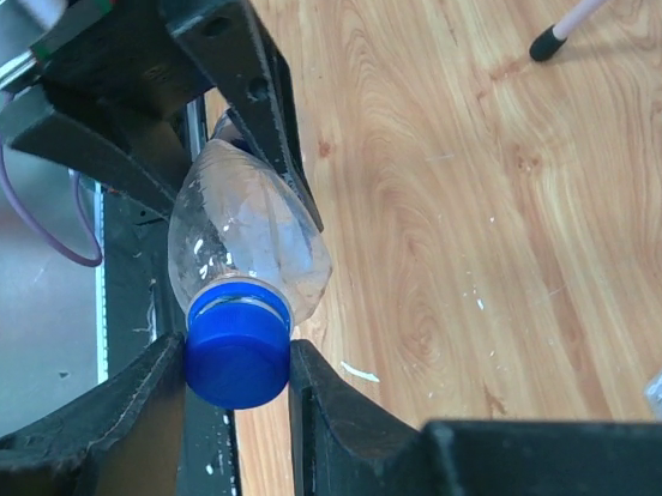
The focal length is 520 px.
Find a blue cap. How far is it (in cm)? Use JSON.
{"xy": [239, 334], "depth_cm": 13.0}
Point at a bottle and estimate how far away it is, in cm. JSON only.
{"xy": [250, 267], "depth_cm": 15.8}
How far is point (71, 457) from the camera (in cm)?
6.4
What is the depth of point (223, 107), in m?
0.532
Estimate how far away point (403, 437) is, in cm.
7.6
